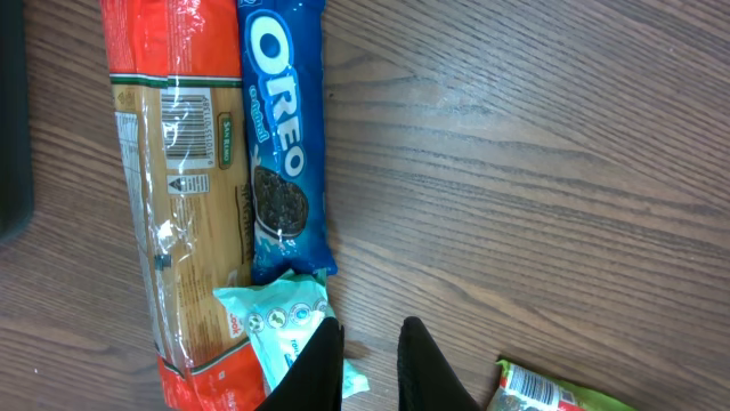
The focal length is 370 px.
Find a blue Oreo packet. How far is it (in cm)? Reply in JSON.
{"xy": [280, 23], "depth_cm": 19.5}
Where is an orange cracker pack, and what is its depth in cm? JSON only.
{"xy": [173, 55], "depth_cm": 18.9}
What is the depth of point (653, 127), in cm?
24.6
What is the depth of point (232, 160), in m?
0.22
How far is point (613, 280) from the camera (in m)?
0.28
